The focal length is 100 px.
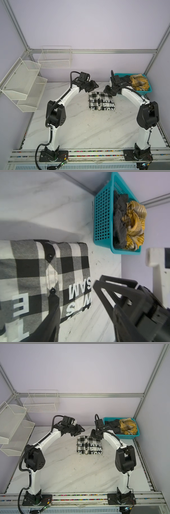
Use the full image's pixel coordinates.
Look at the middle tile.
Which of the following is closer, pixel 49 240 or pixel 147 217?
pixel 49 240

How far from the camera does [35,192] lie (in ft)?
0.80

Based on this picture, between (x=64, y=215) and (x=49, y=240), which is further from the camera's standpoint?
(x=64, y=215)

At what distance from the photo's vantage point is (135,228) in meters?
0.43

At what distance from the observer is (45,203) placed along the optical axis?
10.34 inches

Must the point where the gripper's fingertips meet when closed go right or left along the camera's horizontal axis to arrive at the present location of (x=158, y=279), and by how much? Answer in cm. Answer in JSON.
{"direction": "right", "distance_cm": 12.0}

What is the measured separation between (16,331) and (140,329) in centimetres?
22.1

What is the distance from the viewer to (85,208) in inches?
14.57

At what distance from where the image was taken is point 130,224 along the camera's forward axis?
43.2 centimetres

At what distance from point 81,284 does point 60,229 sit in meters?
0.17

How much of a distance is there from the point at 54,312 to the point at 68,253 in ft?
0.59

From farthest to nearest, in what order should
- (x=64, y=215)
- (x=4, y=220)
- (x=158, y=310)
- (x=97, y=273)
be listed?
(x=97, y=273) > (x=64, y=215) > (x=4, y=220) > (x=158, y=310)

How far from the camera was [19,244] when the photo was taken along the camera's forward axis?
0.626ft

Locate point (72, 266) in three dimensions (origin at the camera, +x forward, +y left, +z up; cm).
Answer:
(26.1, 3.4, -2.3)

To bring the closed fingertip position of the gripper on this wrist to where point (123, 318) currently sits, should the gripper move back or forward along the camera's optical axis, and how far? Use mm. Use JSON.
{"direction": "back", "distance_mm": 21}

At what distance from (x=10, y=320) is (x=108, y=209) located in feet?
1.21

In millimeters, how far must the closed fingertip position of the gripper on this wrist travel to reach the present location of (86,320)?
343

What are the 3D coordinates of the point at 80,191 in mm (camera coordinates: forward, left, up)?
(351, 16, 226)

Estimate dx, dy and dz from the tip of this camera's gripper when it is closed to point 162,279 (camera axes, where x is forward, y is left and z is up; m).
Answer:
(0.054, -0.123, 0.016)

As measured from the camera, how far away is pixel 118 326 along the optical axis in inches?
3.18

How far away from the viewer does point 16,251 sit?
0.606 ft

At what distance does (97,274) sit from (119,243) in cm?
15.9

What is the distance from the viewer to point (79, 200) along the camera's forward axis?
1.142 ft

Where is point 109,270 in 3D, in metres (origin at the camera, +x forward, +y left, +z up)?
(0.499, -0.129, -0.069)

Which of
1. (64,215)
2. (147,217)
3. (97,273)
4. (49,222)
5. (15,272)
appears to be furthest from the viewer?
(147,217)

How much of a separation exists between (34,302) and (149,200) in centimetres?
67.9

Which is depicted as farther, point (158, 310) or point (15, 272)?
point (15, 272)
